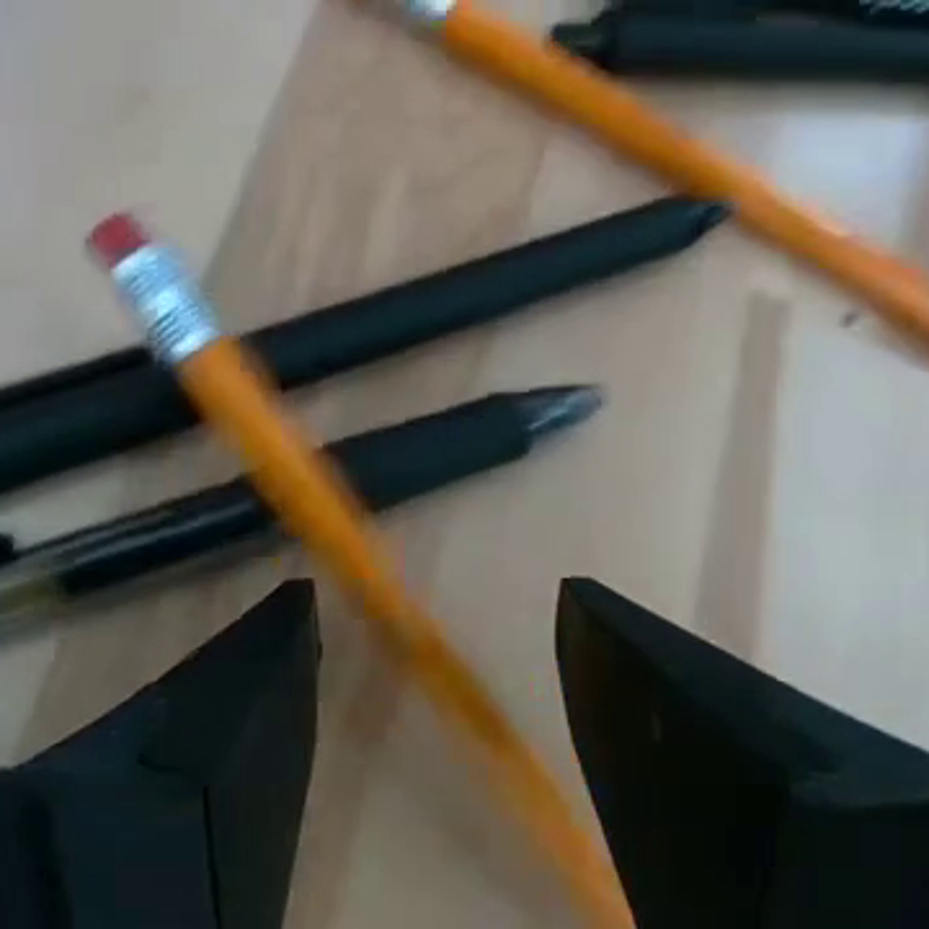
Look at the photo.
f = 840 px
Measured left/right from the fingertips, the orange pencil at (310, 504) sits 0.7 inches left.
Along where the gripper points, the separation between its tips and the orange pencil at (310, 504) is 0.4 inches.
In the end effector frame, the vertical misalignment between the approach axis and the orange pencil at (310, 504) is 0.5 inches up.
